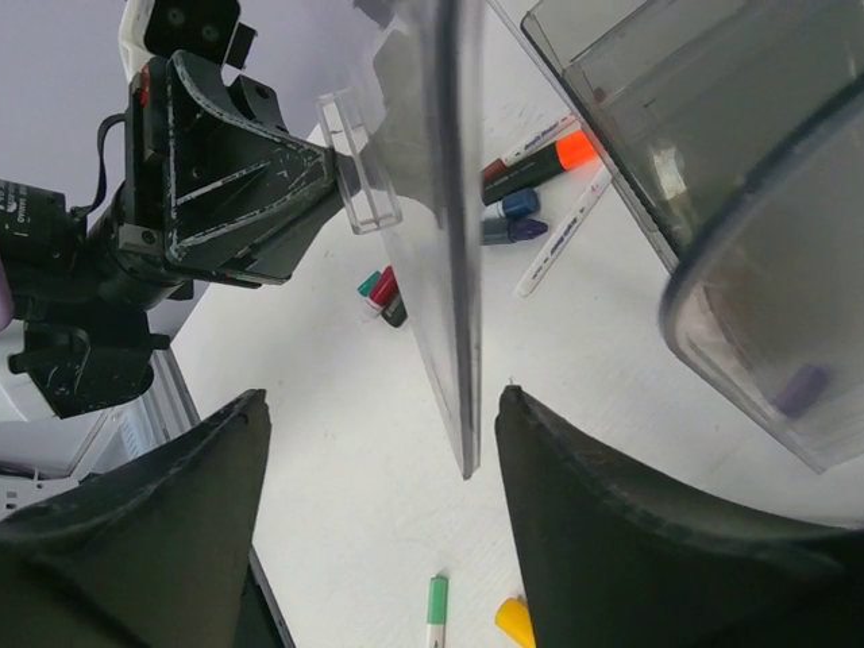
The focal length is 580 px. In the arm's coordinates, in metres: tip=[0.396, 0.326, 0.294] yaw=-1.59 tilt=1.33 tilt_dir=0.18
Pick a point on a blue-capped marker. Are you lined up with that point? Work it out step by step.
Blue-capped marker: at (516, 205)
Where the gripper would land if lowered straight down: (680, 489)
Gap right in the image ~ -0.076 m
Gap up in the image ~ 0.219 m
Image right, in the arm's axes = (cos(yaw), sin(yaw)) = (cos(-1.59), sin(-1.59)) = (-0.019, -1.000)
Image up, in the arm's axes = (-sin(yaw), cos(yaw)) = (1.000, -0.019)
Move = gap right * image right + gap up * image up = -0.076 * (-0.019, -1.000) + 0.219 * (1.000, -0.019) = (0.220, 0.072) m
New position = tip + move = (0.396, 0.326) + (0.220, 0.072) = (0.616, 0.398) m
Distance to move = sqrt(0.220**2 + 0.072**2) = 0.231 m
Lined up (within 0.02 m)? 0.231 >= 0.02, so no
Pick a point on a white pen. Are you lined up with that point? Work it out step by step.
White pen: at (564, 230)
Where the gripper would land if lowered straight down: (680, 489)
Gap right in the image ~ -0.047 m
Gap up in the image ~ 0.194 m
Image right, in the arm's axes = (cos(yaw), sin(yaw)) = (cos(-1.59), sin(-1.59)) = (-0.019, -1.000)
Image up, in the arm's axes = (-sin(yaw), cos(yaw)) = (1.000, -0.019)
Move = gap right * image right + gap up * image up = -0.047 * (-0.019, -1.000) + 0.194 * (1.000, -0.019) = (0.195, 0.043) m
New position = tip + move = (0.396, 0.326) + (0.195, 0.043) = (0.591, 0.369) m
Distance to move = sqrt(0.195**2 + 0.043**2) = 0.200 m
Lined up (within 0.02 m)? 0.200 >= 0.02, so no
